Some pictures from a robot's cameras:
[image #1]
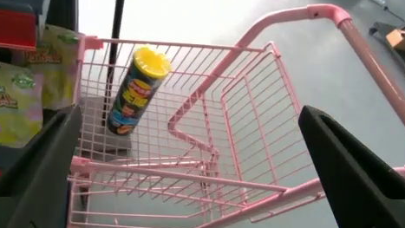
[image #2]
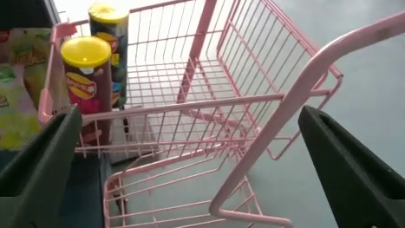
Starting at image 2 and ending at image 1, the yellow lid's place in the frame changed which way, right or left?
right
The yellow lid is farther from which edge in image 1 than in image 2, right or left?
left
